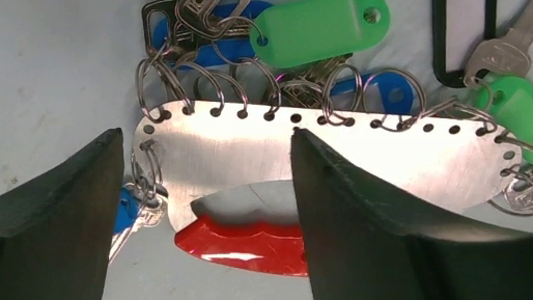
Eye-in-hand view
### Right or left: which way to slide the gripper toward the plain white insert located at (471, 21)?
right

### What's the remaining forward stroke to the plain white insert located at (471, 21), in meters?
0.038

